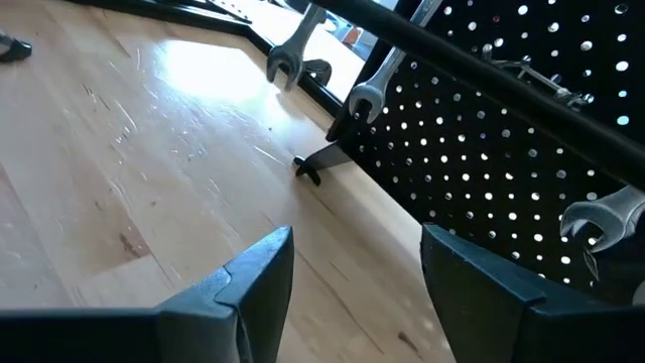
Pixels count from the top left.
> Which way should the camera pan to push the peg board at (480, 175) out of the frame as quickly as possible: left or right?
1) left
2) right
1) left
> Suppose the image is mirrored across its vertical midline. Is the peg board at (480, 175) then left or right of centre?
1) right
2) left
2) left
